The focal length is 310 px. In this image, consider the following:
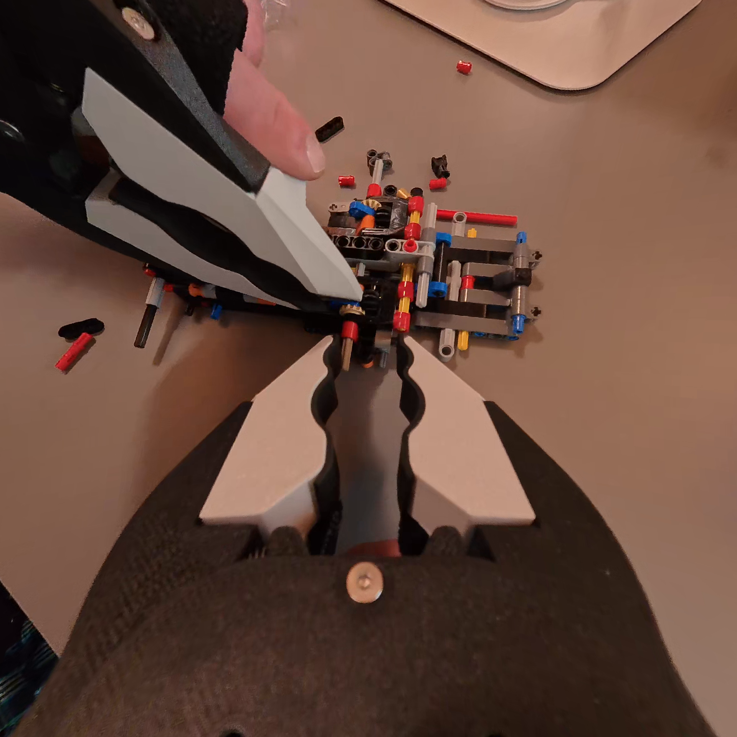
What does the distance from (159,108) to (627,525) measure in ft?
0.704

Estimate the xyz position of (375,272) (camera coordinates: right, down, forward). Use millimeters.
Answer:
(4, -49, 159)

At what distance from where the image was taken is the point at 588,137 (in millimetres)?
201

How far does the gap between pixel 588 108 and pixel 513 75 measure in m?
0.059

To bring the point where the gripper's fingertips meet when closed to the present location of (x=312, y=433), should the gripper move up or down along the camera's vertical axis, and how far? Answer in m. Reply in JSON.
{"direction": "down", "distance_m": 0.032}

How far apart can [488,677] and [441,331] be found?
137 millimetres

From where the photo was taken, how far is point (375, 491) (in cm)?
14.4

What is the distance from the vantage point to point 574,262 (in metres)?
0.174

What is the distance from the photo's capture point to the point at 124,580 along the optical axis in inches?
2.07

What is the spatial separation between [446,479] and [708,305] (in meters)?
0.190

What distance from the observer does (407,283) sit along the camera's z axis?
14.8cm

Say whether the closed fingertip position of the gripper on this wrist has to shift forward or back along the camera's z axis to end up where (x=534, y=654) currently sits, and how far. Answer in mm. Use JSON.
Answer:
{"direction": "back", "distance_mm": 110}

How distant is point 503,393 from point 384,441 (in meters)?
0.064

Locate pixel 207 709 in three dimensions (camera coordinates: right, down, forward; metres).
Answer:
(-0.020, 0.042, 0.038)

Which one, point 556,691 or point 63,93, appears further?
point 63,93

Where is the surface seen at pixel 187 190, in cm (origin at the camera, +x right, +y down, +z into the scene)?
(-5.5, -5.4, 9.4)

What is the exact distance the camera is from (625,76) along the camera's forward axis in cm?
21.6

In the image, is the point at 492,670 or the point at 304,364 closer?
the point at 492,670

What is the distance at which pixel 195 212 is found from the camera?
119 mm

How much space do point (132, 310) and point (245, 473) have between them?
0.560ft

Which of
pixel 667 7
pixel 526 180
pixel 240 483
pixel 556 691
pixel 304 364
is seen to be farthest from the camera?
pixel 667 7

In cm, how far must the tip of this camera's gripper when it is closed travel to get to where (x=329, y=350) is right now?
3.8

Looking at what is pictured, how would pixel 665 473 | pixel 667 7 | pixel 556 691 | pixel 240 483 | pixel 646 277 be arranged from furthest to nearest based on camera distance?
pixel 667 7 → pixel 646 277 → pixel 665 473 → pixel 240 483 → pixel 556 691

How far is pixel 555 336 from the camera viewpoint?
0.161 meters

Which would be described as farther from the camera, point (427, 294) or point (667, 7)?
point (667, 7)

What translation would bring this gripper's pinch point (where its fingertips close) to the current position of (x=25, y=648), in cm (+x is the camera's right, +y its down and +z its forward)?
(-19.2, 17.1, 2.0)

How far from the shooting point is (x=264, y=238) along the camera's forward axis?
10.6 cm
